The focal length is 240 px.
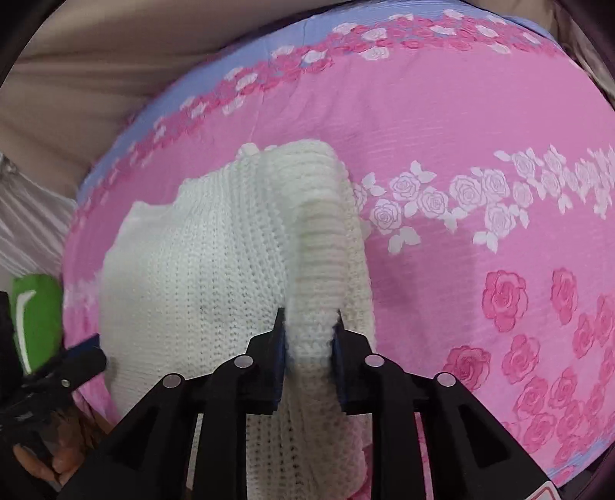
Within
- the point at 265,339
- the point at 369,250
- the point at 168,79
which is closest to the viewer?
the point at 265,339

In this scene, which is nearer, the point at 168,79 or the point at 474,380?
the point at 474,380

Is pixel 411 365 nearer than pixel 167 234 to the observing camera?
Yes

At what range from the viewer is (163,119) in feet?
1.12

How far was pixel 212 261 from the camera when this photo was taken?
0.444 ft

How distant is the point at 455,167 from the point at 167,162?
34.4 cm

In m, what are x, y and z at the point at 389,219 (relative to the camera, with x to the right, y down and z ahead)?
(0.053, -0.025, 0.146)

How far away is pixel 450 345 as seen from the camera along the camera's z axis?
11.5 centimetres

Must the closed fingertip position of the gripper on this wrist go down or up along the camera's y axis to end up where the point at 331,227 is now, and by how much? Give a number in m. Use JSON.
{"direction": "up", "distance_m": 0.052}

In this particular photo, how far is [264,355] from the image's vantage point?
3.28 inches

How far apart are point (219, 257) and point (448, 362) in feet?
0.49

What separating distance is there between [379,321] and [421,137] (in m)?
0.14

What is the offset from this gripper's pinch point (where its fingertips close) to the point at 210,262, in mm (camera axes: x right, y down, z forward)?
(-60, -34, 6)

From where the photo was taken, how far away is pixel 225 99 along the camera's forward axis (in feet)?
0.88

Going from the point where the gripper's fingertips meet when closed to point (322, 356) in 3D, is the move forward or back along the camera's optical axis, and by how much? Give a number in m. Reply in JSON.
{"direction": "back", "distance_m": 0.033}

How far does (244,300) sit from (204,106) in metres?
0.33

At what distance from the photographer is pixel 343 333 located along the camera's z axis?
0.312 ft

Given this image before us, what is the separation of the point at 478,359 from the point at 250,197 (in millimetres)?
171

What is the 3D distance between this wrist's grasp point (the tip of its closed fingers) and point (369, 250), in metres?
0.06

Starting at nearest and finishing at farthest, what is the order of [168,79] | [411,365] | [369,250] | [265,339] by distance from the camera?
[265,339]
[411,365]
[369,250]
[168,79]

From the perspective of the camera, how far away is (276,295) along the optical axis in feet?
0.39

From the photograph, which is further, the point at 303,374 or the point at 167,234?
the point at 167,234

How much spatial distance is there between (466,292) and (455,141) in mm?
113

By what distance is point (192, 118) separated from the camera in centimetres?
28.9

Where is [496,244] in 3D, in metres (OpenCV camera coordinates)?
(0.120, -0.010, 0.116)

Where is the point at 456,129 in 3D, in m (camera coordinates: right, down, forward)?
(0.118, -0.102, 0.140)

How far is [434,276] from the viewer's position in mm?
128
